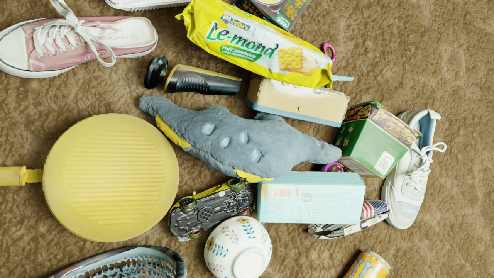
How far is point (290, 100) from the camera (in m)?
0.59
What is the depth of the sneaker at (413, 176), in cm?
69.1
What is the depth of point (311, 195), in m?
0.57
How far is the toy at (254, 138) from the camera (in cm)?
56.2
